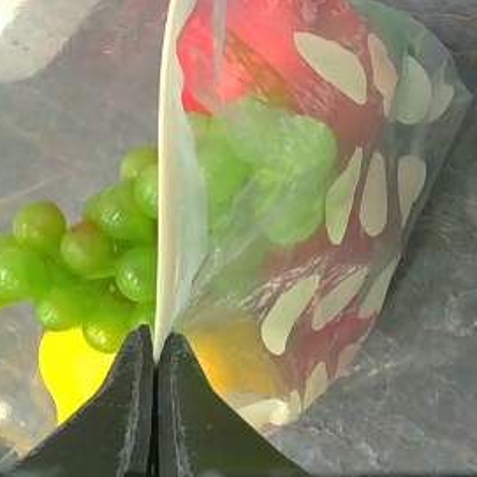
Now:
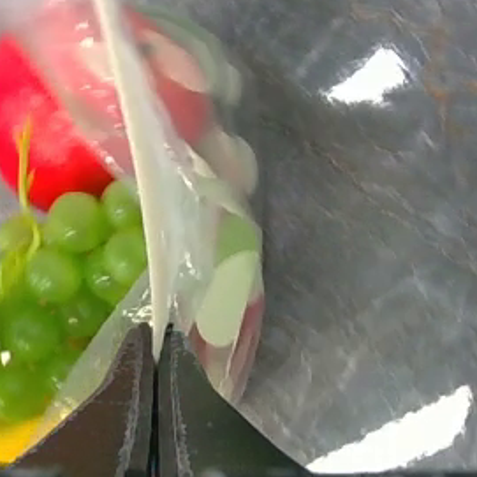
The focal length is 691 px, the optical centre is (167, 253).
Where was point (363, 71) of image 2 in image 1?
hidden
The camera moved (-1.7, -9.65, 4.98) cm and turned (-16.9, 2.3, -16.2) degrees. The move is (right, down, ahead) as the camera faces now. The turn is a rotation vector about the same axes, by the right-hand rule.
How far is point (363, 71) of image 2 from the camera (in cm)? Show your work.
Match in image 1: hidden, so can't triangulate
Estimated depth ≈ 30.4 cm
